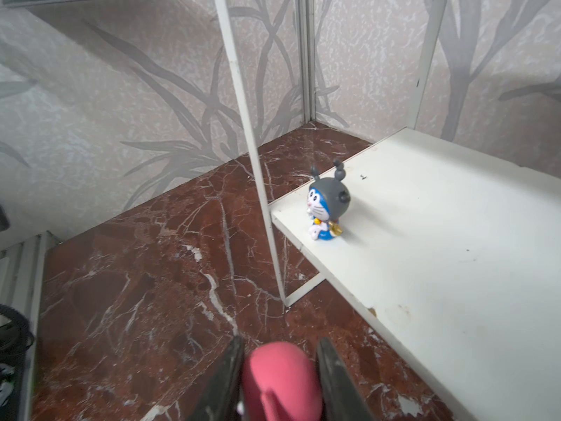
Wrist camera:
Input: Determine whether the point at (76, 156) or the point at (484, 249) is closer to the camera.
Output: The point at (484, 249)
Input: Tell me how far into the scene the point at (159, 308) sits, measured from the camera. Report lengths in centimetres.
Output: Roughly 34.0 cm
Input: From where this photo was taken, how far away is the point at (167, 91)? Report lengths in centimetres.
Output: Roughly 52.1 cm
Input: the depth at the point at (342, 406)? Report lengths in centimetres.
Output: Roughly 6.1 cm
Input: Which is further into the scene, the point at (135, 407) or the point at (501, 351)?
Output: The point at (135, 407)
Input: What is the direct line distance between the point at (159, 308) and the point at (167, 91)? Report lengths in centimetres.
Output: Roughly 42.7 cm
Input: Using depth, how far is the point at (484, 249) from the point at (135, 407)? Report lengths in centimetres.
Output: Roughly 35.9 cm
